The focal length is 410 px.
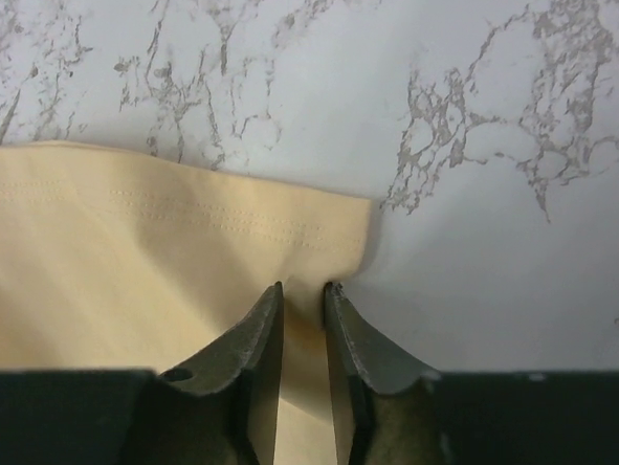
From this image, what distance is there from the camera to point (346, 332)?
0.100 metres

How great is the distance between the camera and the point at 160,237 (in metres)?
0.151

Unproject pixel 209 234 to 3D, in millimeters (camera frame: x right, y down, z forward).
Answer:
(-37, 1, 153)

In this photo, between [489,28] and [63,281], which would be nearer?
[489,28]

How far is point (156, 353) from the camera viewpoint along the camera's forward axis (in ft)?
0.516

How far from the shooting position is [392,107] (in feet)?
0.474

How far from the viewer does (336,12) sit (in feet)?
0.475

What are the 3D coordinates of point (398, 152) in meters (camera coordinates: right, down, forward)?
(0.031, -0.028, 0.145)

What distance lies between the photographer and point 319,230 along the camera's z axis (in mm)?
148

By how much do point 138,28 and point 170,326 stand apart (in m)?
0.114

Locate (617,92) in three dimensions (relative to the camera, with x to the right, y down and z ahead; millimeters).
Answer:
(100, -45, 133)

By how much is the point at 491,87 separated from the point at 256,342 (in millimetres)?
114

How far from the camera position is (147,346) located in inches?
6.20

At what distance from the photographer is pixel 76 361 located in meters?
0.163

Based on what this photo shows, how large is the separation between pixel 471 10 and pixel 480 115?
0.114ft

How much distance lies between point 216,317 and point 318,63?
10.0 centimetres

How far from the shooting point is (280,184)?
15.1 cm

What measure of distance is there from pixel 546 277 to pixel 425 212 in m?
0.047

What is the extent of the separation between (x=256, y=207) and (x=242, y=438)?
0.320ft
